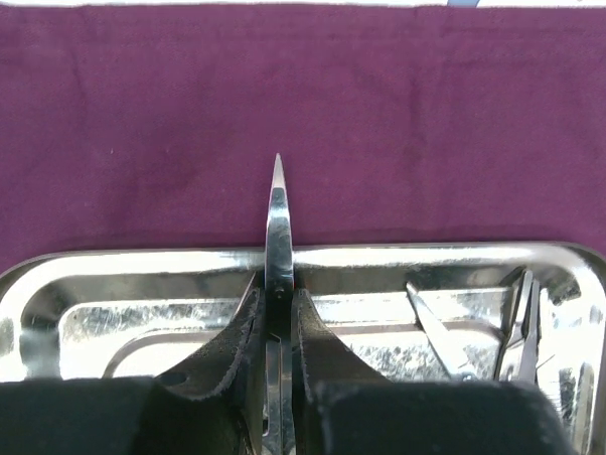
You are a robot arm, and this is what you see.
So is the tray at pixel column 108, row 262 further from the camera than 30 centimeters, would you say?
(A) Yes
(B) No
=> (B) No
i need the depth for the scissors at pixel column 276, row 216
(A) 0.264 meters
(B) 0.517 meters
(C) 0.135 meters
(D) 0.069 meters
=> (C) 0.135 meters
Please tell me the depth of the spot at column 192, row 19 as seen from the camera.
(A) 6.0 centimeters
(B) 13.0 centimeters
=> (B) 13.0 centimeters
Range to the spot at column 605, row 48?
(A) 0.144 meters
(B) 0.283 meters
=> (A) 0.144 meters
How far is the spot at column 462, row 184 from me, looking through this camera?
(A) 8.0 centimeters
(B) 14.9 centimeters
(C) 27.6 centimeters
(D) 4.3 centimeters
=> (B) 14.9 centimeters
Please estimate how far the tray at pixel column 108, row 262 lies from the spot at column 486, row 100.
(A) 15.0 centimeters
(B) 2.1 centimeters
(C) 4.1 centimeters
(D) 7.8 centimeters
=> (A) 15.0 centimeters
